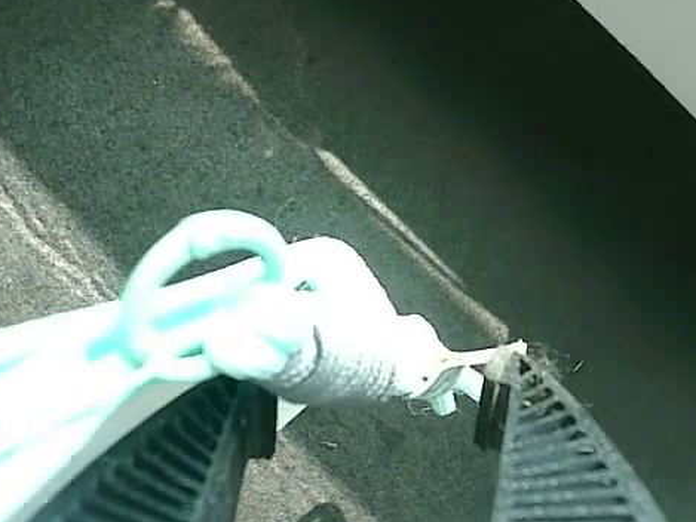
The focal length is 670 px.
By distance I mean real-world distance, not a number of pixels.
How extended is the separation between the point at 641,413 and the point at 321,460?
161 millimetres

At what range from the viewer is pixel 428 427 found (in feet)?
1.01

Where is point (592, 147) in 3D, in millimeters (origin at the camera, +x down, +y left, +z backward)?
(-61, -130, -362)

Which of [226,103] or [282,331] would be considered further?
[226,103]

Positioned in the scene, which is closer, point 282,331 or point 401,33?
point 282,331

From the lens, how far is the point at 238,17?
1.109 feet

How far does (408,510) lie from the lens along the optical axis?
0.30 metres

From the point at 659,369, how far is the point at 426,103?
0.18 meters

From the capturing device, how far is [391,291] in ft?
1.05

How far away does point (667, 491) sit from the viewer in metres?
0.33

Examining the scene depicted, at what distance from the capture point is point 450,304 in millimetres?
325

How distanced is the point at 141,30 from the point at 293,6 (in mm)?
77

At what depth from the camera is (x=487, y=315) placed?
12.90 inches

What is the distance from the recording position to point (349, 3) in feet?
1.16

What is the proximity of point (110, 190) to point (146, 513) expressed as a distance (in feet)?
0.78

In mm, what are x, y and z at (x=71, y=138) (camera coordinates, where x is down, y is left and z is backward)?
(-56, 126, -305)

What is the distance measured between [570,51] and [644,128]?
0.06m

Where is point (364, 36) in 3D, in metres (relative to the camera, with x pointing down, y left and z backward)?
(-0.117, -0.008, -0.350)

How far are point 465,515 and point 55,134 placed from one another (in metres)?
0.25

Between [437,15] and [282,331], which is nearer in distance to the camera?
[282,331]

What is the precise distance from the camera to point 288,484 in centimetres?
28.9
